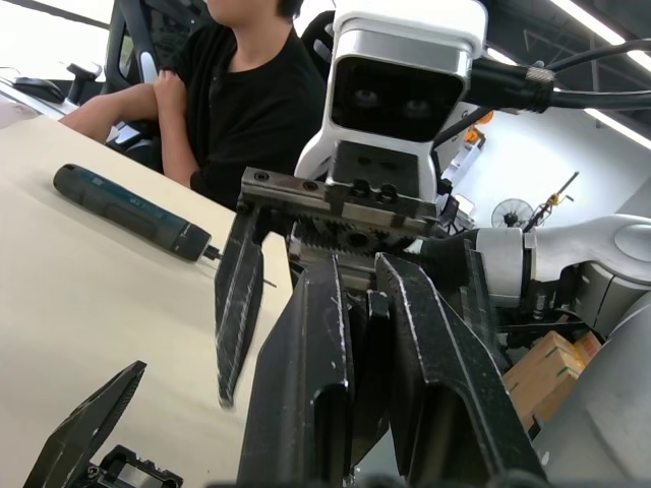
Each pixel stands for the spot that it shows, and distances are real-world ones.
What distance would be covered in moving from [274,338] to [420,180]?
0.316ft

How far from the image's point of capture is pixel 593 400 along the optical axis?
0.785 ft

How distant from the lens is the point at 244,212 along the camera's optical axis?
0.507ft

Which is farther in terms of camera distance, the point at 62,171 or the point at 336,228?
the point at 62,171

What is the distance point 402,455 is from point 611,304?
0.862ft

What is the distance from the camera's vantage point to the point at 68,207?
1.377 ft

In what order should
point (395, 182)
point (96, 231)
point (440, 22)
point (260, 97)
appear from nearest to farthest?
point (440, 22), point (395, 182), point (96, 231), point (260, 97)

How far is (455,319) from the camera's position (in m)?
0.069

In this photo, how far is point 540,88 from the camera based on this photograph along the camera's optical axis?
0.426 feet

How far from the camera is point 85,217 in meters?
0.424

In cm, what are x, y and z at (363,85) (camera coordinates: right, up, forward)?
(1.2, 4.9, 12.6)

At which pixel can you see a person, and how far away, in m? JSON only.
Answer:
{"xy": [244, 92], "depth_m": 0.864}

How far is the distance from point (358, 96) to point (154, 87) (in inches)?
37.54

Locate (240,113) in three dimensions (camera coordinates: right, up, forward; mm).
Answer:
(-185, 281, 873)

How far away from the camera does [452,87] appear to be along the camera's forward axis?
121mm

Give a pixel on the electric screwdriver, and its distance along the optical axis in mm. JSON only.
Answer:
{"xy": [131, 215], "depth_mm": 442}

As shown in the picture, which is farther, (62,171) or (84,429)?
(62,171)

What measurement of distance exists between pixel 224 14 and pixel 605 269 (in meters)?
0.821

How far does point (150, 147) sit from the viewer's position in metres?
0.947
